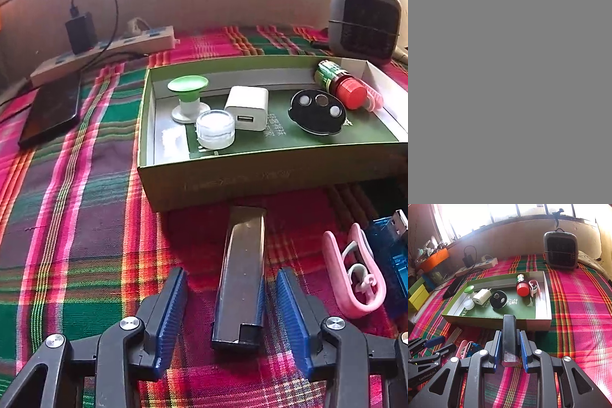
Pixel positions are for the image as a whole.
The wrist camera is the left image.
1. nearer the camera? the green cardboard tray at (273, 174) or the power strip at (123, 45)
The green cardboard tray
2. Would you mind estimating how wide the white charger at (247, 107) is, in inches?
1.3 in
3. Okay, the red-capped bottle at (346, 86) versus the dark flat bar at (241, 275): which one's closer to the camera?
The dark flat bar
4. What's the depth of the black phone at (52, 111) in this frame, in inches?
8.9 in
5. Would you say the green-topped suction cup at (187, 90) or the blue USB stick at (398, 262) is farther from the camera?
The green-topped suction cup
6. I'd like to know the width of the dark flat bar at (241, 275). [inches]
0.8 in
